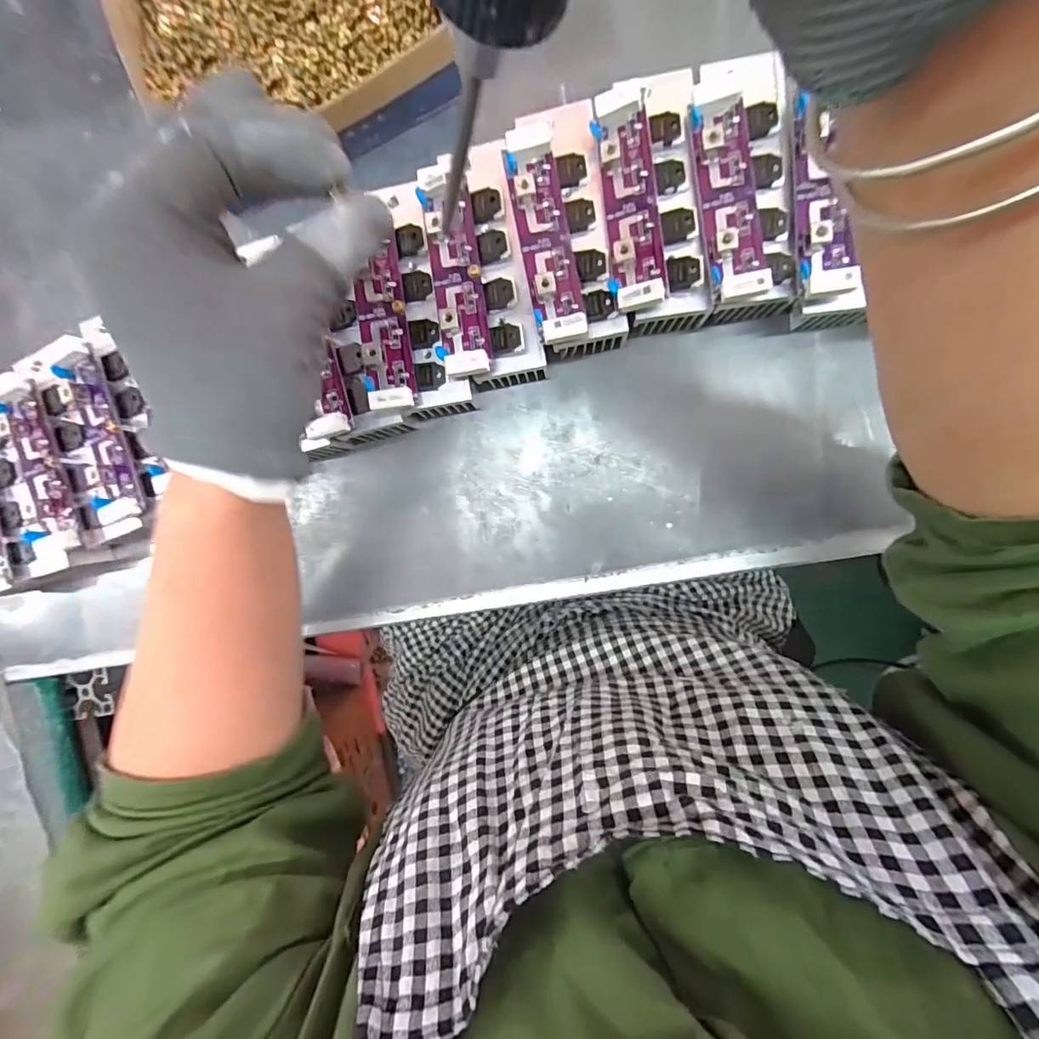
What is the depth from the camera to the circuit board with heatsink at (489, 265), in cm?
27.7
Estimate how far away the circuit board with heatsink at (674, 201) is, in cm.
26.7
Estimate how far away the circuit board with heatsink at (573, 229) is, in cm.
26.9
